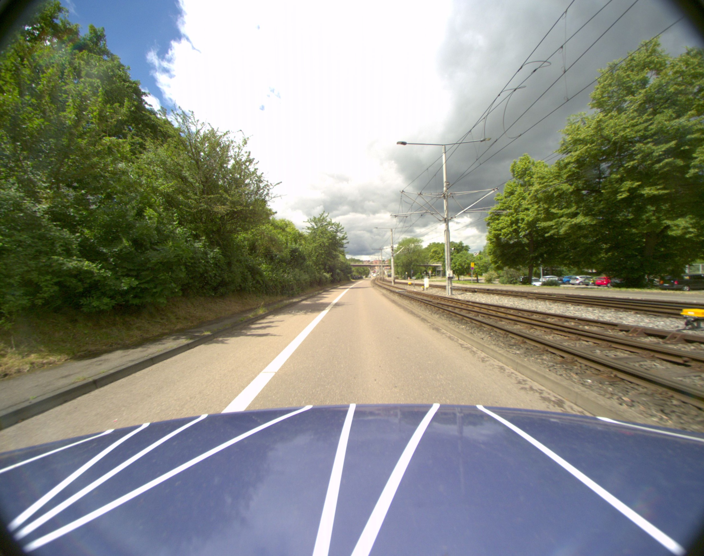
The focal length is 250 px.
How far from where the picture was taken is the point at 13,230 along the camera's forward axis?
4.89m

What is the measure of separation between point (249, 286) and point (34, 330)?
8.83 metres

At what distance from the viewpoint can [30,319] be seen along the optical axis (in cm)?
516

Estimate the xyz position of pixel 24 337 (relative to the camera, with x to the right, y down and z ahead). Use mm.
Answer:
(-6525, 1118, 4911)

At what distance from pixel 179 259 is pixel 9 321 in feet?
11.6

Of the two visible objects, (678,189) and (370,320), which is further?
(678,189)

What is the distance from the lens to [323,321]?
9717 mm

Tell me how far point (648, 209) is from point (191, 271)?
24.2m

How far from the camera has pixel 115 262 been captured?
22.8 feet

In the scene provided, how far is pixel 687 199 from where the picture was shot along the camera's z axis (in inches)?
530

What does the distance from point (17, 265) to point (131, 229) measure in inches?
79.7

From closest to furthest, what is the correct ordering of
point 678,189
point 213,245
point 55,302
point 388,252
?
point 55,302
point 213,245
point 678,189
point 388,252

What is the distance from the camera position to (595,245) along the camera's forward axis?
19.7 metres

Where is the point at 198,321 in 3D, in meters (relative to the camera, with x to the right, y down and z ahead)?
(-5.60, 1.45, 8.92)

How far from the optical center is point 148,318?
757cm

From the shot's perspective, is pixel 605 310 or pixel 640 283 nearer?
pixel 605 310

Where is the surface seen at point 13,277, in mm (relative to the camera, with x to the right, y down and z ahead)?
(-6189, -64, 4499)

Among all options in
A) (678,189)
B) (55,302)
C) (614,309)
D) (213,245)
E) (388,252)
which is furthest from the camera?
(388,252)

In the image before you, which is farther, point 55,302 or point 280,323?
point 280,323

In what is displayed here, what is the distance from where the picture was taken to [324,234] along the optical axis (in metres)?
35.5

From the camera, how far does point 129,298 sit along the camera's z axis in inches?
258

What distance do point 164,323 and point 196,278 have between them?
2103 mm

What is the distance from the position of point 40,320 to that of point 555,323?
1314cm
